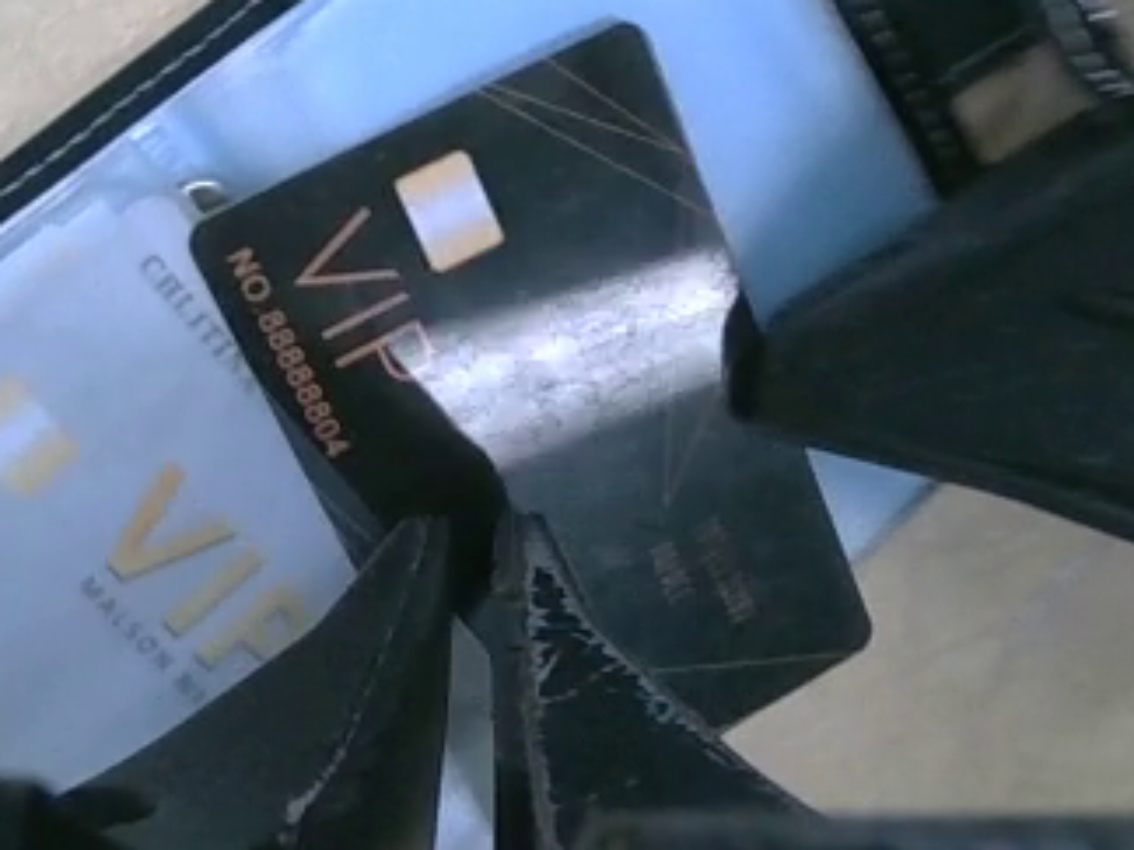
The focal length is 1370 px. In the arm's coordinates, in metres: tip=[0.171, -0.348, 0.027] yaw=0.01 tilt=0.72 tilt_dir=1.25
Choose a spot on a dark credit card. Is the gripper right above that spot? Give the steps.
Dark credit card: at (495, 285)
Going straight down, the gripper lands at: (440, 504)
Offset right in the picture ≈ 0.003 m
Offset up in the picture ≈ 0.029 m
Picture right, in the arm's axes = (cos(yaw), sin(yaw)) = (cos(0.01), sin(0.01)) = (1.000, 0.010)
Picture up, in the arm's axes = (-sin(yaw), cos(yaw)) = (-0.010, 1.000)
Move = offset right × picture right + offset up × picture up = 0.003 × (1.000, 0.010) + 0.029 × (-0.010, 1.000) = (0.003, 0.029) m
Target = tip + move = (0.171, -0.348) + (0.003, 0.029) = (0.174, -0.319) m
Distance to move = √(0.003² + 0.029²) = 0.029 m
Lined up (within 0.02 m)? 0.029 ≥ 0.02, so no
